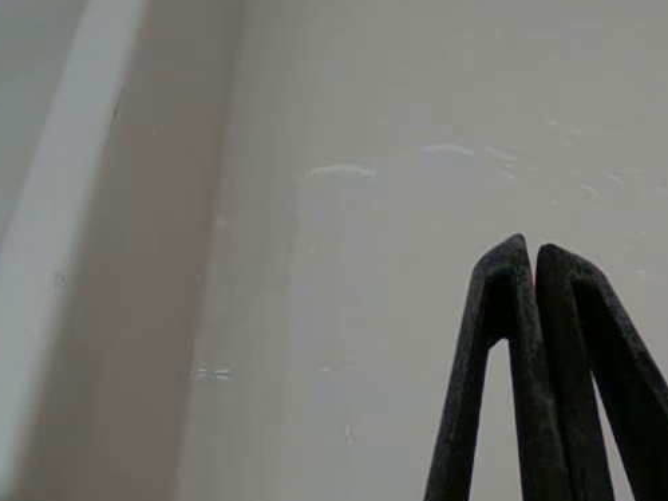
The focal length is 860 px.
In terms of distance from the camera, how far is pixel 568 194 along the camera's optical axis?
24.7 cm

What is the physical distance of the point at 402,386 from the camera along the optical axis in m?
0.215

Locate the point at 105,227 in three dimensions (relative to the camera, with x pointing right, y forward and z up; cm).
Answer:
(-4.6, 18.7, 0.4)

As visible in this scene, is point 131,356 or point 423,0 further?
point 423,0

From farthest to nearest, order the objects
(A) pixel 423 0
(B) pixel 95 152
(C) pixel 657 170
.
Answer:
(A) pixel 423 0
(C) pixel 657 170
(B) pixel 95 152

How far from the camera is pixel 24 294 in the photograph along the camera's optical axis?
6.62 inches

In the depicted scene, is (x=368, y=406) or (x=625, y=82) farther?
(x=625, y=82)

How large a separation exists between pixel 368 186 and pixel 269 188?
3.0cm

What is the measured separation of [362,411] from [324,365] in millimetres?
18

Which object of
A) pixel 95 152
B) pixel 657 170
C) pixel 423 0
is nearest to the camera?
pixel 95 152

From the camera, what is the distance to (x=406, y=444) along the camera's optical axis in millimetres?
205

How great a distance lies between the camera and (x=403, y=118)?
0.279 meters

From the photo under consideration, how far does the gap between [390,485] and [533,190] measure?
0.329ft

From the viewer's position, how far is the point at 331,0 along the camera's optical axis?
327 millimetres

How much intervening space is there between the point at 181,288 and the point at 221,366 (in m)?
0.022

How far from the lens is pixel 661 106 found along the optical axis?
0.867ft

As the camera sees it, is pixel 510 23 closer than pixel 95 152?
No

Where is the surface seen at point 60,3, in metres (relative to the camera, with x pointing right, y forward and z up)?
(-0.109, 0.381, 0.100)

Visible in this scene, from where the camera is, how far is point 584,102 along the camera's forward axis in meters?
0.271

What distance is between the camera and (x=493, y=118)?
272mm

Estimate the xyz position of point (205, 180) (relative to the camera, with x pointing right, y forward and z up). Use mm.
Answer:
(-35, 257, 20)

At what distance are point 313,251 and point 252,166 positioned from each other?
0.135 ft

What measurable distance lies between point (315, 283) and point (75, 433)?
0.295 feet
